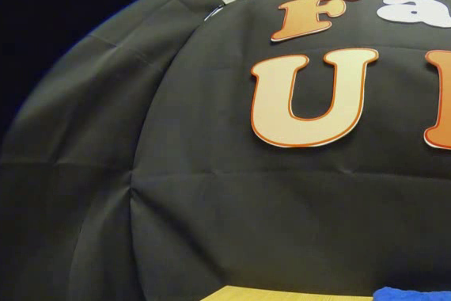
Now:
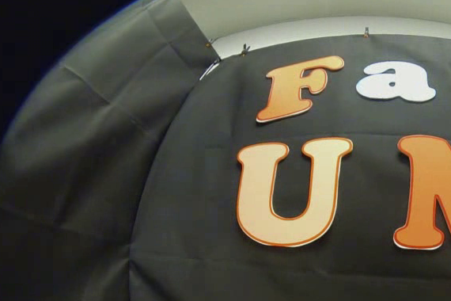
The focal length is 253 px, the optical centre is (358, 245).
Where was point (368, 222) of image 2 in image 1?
[396, 122]
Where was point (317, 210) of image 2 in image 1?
[342, 109]
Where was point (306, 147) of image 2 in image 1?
[328, 56]
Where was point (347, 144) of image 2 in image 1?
[373, 53]
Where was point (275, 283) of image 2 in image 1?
[295, 189]
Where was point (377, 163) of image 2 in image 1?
[404, 71]
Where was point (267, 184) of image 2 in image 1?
[286, 91]
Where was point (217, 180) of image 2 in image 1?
[227, 97]
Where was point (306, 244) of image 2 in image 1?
[330, 142]
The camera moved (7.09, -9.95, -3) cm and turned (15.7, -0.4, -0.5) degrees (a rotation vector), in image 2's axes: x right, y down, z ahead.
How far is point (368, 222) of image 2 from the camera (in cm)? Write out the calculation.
Same point in image 1: (396, 122)
Lens distortion: too large to triangulate
Depth by eye ≈ 60.7 cm
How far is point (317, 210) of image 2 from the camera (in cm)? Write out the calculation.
Same point in image 1: (342, 109)
Lens distortion: too large to triangulate
Depth by eye ≈ 62.5 cm
